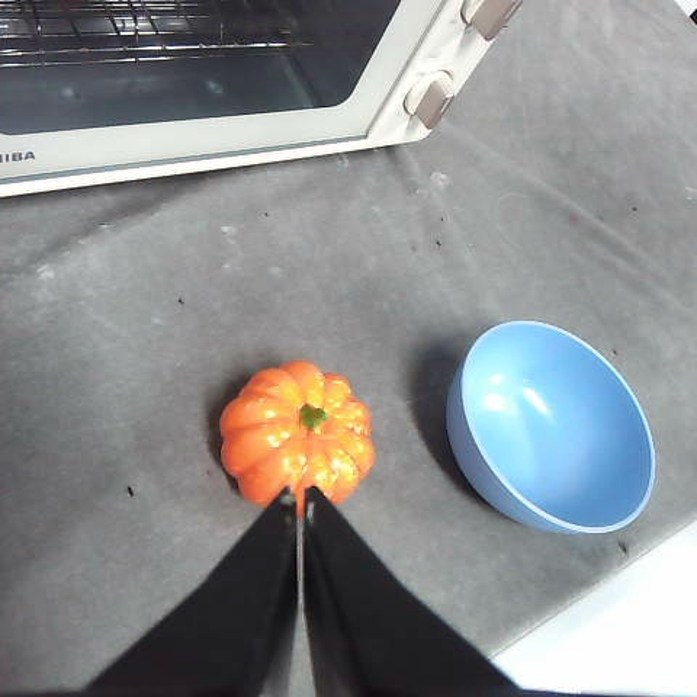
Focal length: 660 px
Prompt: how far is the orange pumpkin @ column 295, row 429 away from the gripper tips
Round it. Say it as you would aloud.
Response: Twenty-two centimetres

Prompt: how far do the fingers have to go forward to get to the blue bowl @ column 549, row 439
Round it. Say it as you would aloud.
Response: Thirty centimetres

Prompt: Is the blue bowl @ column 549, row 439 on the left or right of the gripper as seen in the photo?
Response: Right

